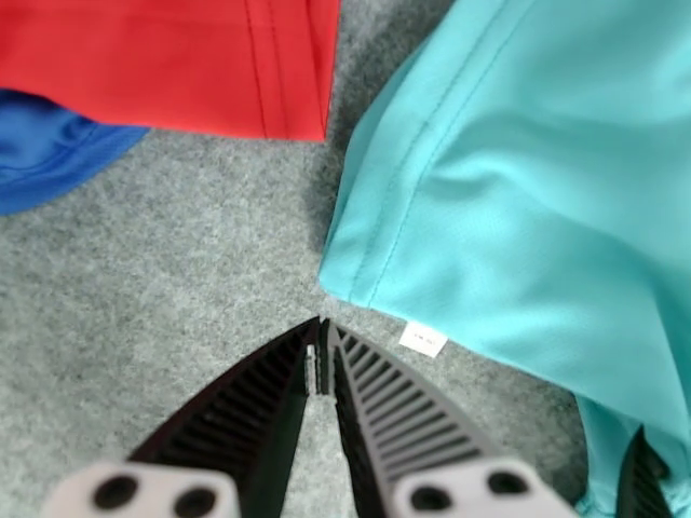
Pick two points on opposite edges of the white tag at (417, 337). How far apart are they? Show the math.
Actual size ~ 1.6 cm
Endpoints: (402, 331), (442, 348)
Size in pixels = sqrt((442 - 402)**2 + (348 - 331)**2) = 43 px
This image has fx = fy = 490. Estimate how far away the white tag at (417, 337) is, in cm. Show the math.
Distance = focal length * actual size / size in pixels = 490 * 1.6 / 43 = 18.2 cm
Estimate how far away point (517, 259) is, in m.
0.162
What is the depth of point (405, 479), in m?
0.077
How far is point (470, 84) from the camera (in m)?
0.152
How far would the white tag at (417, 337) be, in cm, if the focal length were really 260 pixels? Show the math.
Distance = focal length * actual size / size in pixels = 260 * 1.6 / 43 = 9.7 cm
